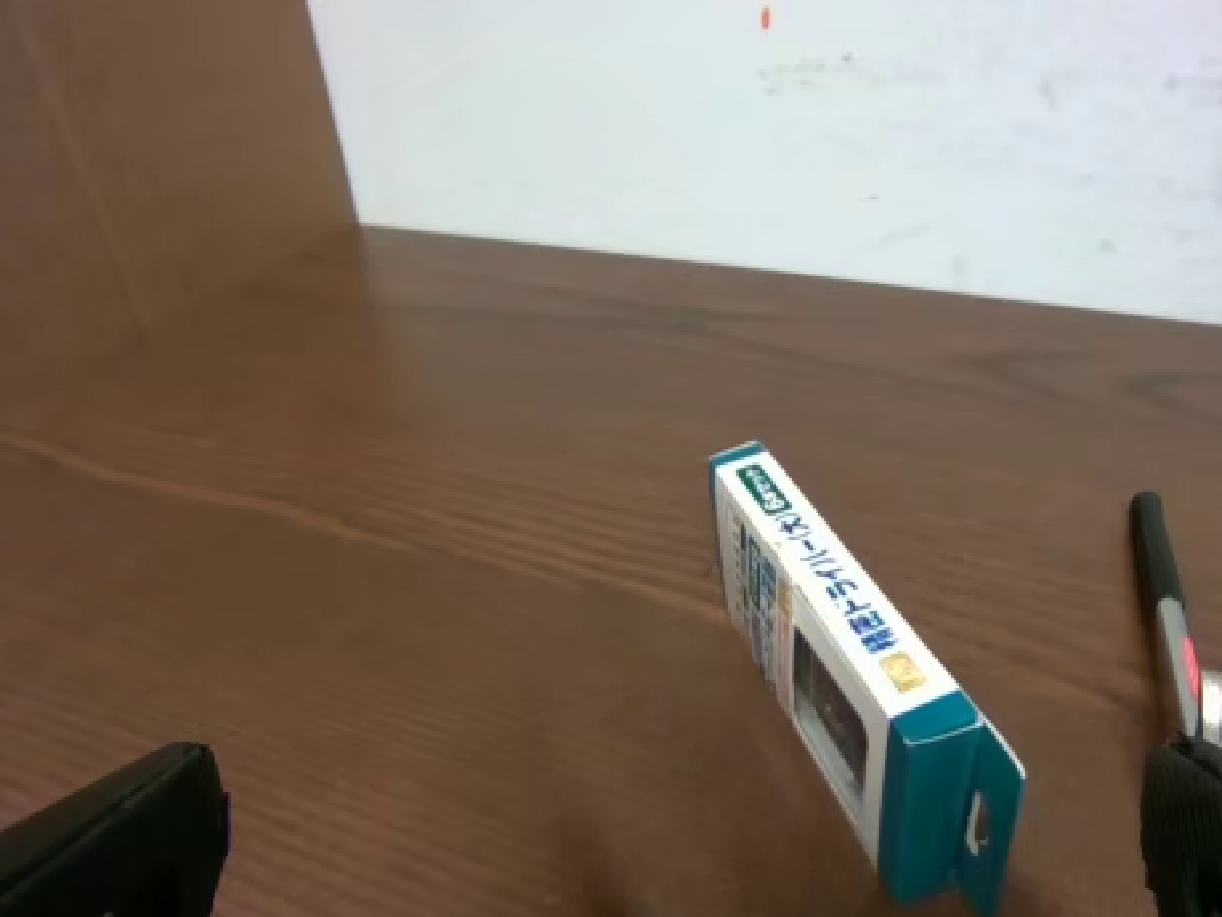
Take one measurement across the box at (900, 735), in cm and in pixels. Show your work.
Actual span ≈ 15.8 cm
Opposite edges: (734, 448), (996, 901)
Span in pixels = √((996 − 734)² + (901 − 448)²) = 523 px
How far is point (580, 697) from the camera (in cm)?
31.4
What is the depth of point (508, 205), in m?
0.676
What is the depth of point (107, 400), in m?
0.494
